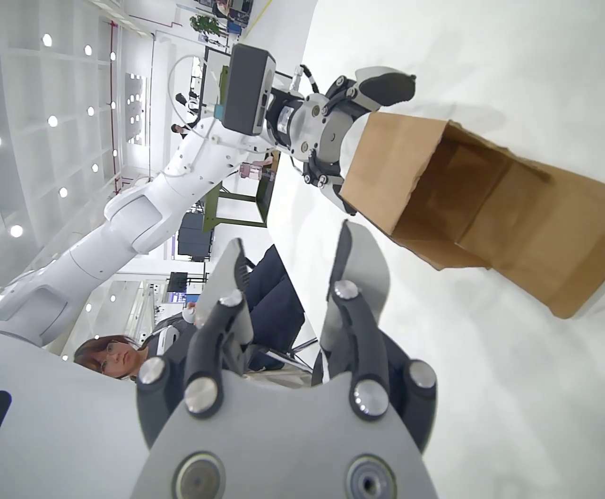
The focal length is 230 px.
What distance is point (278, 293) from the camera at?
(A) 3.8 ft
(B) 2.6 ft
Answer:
B
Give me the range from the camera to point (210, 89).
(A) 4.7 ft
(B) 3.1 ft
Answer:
A
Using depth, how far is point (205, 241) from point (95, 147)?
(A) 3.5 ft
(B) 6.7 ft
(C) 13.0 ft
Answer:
C
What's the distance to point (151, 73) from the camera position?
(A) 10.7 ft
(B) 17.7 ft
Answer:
B
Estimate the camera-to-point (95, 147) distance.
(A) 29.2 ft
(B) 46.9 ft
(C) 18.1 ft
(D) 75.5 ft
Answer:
C
